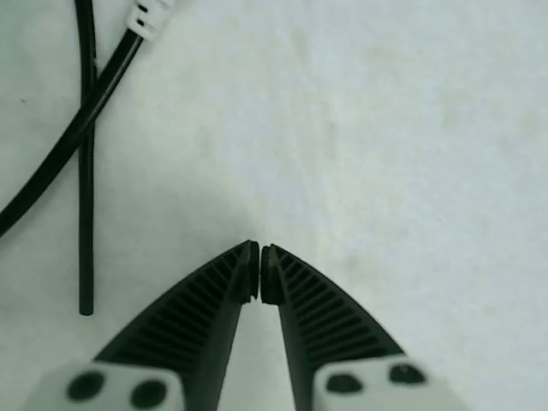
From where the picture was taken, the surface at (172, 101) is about 13.2 cm away.
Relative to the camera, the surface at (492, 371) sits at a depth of 14.9 cm.
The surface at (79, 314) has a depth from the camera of 14.0 cm.
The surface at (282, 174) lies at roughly 13.6 cm from the camera.
